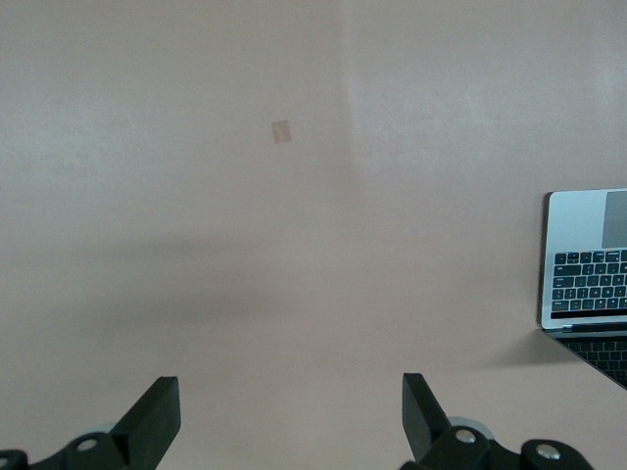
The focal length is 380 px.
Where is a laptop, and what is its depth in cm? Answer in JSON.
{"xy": [584, 263], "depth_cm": 56.1}
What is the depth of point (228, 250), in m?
0.552
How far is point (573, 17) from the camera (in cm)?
50.0
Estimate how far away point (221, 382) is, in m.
0.590
